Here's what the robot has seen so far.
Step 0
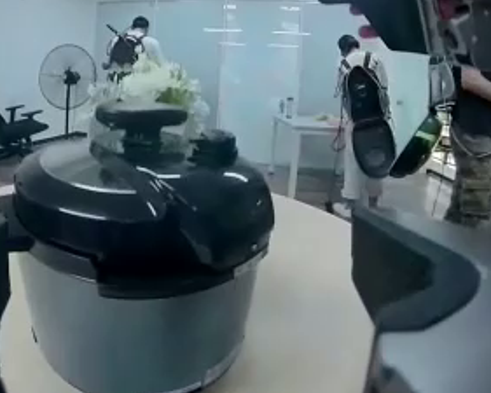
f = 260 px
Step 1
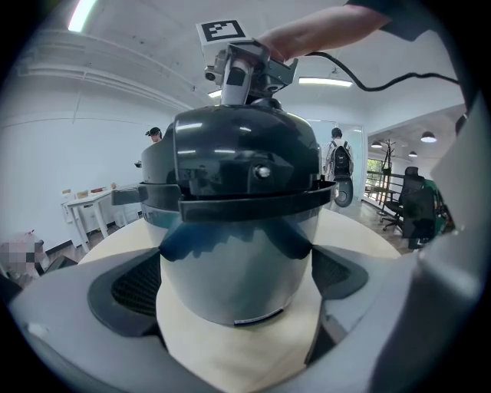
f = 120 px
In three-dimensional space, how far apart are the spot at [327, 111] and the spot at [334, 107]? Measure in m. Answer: ~0.30 meters.
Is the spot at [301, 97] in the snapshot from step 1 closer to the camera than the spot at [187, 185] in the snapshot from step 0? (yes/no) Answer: No.
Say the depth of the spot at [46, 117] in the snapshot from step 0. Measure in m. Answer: ~2.92 meters.
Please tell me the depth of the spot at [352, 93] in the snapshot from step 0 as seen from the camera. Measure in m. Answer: ~2.01 meters.
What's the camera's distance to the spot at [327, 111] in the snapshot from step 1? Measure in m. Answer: ~2.53 meters.
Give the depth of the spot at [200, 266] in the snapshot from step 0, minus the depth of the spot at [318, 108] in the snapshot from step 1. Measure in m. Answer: -2.42 meters.
